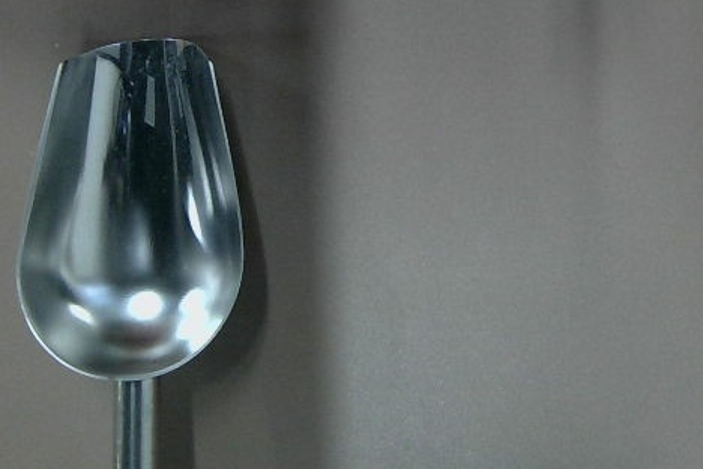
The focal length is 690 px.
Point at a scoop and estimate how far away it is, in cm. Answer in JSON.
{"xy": [126, 226], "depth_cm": 30.6}
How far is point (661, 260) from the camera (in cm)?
32.7
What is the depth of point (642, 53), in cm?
32.0
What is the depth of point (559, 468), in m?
0.34
